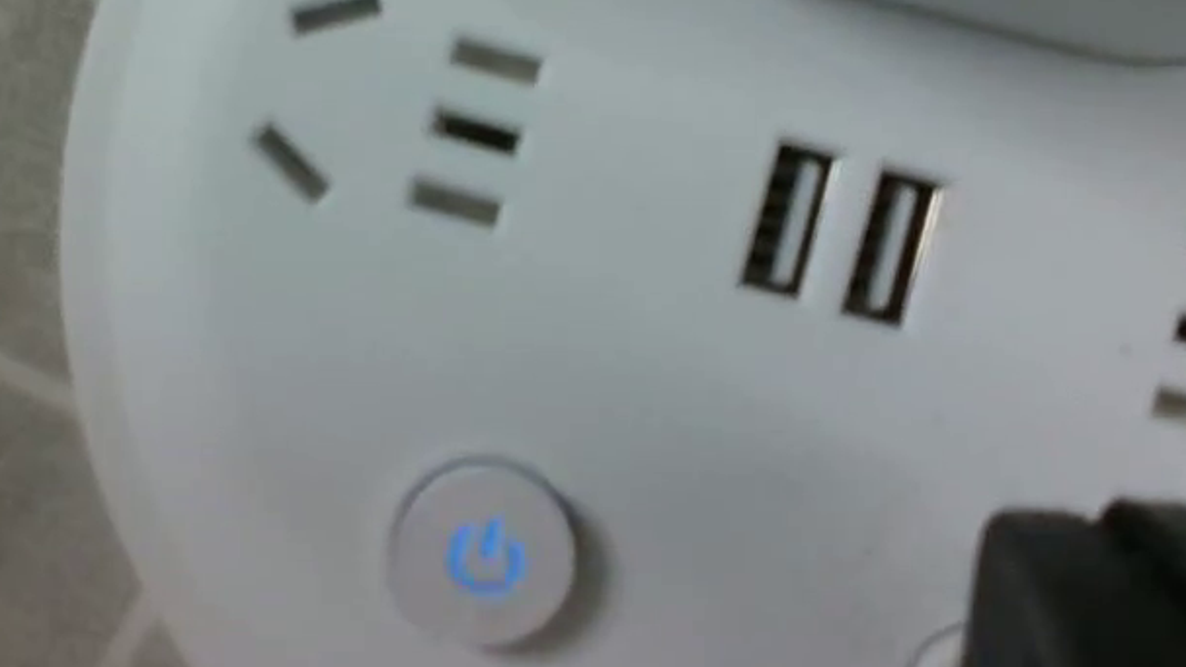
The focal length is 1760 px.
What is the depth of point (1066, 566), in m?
0.108
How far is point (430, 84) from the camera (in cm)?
15.7
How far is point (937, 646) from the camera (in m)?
0.151
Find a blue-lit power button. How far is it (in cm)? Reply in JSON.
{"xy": [484, 535], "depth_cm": 15.2}
